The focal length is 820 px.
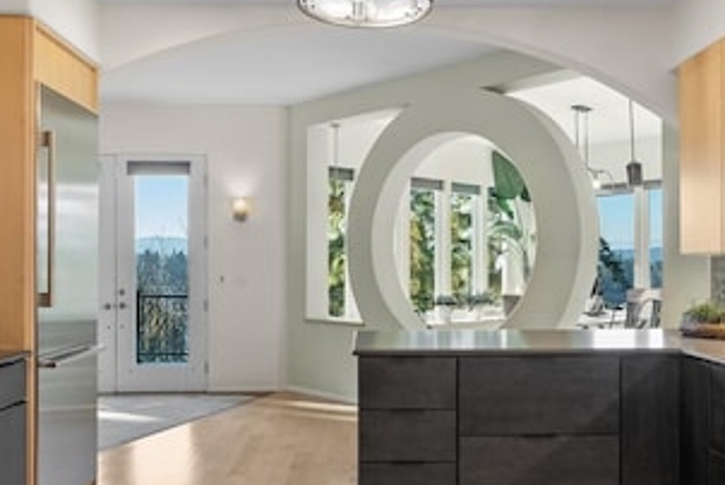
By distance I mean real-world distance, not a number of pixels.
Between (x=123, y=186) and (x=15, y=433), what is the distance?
5.18 meters

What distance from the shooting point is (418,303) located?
988cm

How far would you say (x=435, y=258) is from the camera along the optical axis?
9996 millimetres

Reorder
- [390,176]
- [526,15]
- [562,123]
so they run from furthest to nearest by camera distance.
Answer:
[562,123] → [390,176] → [526,15]

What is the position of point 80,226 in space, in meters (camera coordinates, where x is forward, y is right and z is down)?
(4.40, -1.49, -0.08)

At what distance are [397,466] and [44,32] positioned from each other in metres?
2.69

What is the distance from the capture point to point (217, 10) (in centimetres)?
490

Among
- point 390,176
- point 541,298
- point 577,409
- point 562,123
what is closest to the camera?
point 577,409

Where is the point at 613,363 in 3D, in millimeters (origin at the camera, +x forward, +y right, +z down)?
(3725, 1150, 558)

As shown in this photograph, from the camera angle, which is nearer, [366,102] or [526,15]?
[526,15]

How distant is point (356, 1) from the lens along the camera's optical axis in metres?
3.11

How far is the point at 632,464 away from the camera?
3.72 m

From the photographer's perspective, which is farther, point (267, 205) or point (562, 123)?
point (562, 123)

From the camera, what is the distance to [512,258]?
10950 mm

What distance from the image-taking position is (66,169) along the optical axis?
425 cm

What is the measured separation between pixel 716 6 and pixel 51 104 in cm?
337

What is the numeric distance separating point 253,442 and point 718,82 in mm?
3828

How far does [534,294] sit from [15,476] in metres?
3.87

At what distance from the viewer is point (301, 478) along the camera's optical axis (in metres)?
4.89

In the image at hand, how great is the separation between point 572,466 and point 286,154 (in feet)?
17.5

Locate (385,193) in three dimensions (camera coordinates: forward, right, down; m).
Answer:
(7.33, 0.21, -0.43)

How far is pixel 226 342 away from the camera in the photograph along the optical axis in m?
8.32

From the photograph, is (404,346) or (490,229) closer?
(404,346)
